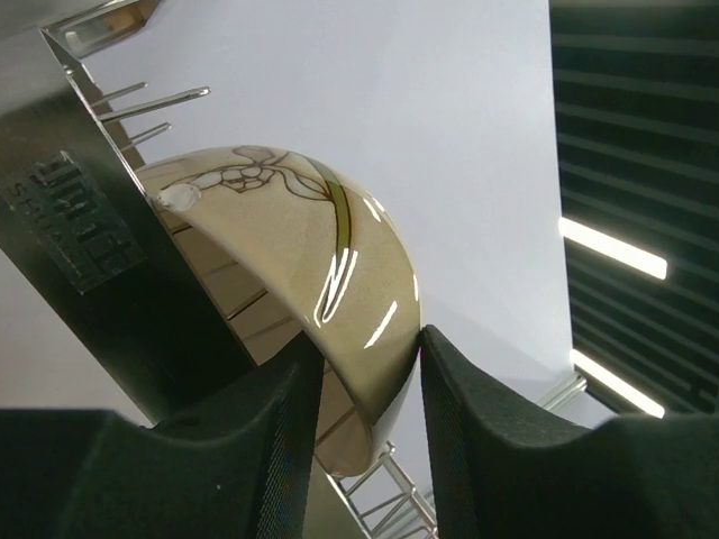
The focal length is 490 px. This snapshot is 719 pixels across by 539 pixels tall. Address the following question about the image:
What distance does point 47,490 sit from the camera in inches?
1.24

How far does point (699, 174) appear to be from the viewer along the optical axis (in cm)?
170.6

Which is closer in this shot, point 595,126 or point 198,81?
point 198,81

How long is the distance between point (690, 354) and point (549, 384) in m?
1.565

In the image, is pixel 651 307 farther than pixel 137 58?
Yes

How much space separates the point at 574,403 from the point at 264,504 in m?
1.143

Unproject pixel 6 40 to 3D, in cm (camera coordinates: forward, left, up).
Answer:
(10.2, 7.3, 4.7)

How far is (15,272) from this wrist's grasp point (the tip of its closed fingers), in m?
0.475

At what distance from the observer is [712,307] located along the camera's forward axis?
6.331 feet

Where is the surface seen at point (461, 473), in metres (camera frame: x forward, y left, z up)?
(0.080, -0.017, -0.034)

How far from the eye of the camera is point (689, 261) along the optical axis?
75.75 inches

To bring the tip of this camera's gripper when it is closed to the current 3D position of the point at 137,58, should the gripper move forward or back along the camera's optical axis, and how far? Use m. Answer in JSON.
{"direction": "forward", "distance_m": 0.312}

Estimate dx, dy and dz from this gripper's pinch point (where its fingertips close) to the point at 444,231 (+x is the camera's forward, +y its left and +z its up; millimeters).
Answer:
(585, -125, 77)

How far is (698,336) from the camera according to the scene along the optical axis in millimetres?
2077

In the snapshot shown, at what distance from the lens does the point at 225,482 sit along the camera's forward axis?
55 millimetres

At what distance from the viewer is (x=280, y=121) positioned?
0.551 m

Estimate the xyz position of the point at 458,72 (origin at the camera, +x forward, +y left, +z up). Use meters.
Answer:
(0.634, -0.131, 0.259)

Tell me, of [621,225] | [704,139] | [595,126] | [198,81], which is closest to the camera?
[198,81]

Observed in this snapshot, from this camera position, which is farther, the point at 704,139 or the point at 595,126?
the point at 595,126

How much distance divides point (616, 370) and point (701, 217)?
1.239 m

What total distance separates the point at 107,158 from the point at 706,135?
200.5 cm

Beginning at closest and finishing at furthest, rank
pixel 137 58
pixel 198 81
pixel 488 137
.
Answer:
1. pixel 137 58
2. pixel 198 81
3. pixel 488 137

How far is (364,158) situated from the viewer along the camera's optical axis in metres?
0.621

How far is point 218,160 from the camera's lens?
0.129 m

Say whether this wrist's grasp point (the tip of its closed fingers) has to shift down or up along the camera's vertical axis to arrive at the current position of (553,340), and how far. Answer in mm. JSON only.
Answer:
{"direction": "down", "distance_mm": 128}

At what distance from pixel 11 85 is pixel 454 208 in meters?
0.665

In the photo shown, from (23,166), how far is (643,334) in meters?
2.749
